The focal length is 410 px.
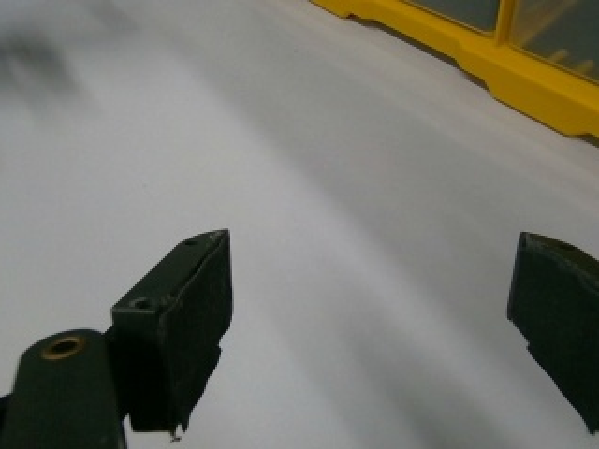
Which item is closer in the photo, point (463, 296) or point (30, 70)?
point (463, 296)

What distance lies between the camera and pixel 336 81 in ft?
0.900

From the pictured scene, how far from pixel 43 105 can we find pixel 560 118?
0.382 m

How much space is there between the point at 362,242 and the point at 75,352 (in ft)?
0.495

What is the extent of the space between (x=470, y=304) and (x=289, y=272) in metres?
0.085

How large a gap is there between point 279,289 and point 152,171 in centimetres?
13.0

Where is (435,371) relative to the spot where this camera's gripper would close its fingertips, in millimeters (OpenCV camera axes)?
(37, 52, 48)

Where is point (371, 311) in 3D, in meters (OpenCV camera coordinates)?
(0.032, 0.039, 0.179)

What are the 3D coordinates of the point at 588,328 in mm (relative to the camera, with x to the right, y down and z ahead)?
(53, 19, 70)

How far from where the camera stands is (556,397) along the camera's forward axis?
0.467 feet

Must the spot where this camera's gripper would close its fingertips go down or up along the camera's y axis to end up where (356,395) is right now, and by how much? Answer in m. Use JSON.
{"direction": "down", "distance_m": 0.062}

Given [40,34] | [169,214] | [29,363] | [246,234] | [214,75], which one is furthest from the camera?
[40,34]

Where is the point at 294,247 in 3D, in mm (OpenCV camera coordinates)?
(-2, 12, 209)

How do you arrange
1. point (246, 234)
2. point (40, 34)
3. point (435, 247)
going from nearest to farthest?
point (435, 247) < point (246, 234) < point (40, 34)

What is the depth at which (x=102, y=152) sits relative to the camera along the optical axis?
295mm

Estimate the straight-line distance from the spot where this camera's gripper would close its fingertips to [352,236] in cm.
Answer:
9.3

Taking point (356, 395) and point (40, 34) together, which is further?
point (40, 34)

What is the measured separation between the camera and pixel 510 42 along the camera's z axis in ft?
0.718

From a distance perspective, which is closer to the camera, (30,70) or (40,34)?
(30,70)

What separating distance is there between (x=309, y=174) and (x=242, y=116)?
0.077 meters

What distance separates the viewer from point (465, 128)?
0.733 feet

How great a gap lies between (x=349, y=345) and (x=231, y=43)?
0.875ft

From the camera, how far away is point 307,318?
18.6 cm

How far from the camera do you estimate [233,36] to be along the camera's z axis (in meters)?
0.340

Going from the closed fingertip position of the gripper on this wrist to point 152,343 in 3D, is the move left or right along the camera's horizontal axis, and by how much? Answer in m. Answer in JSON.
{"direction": "left", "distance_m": 0.041}

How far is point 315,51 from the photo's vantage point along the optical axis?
0.299 m

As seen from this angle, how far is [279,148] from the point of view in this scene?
25.2 cm
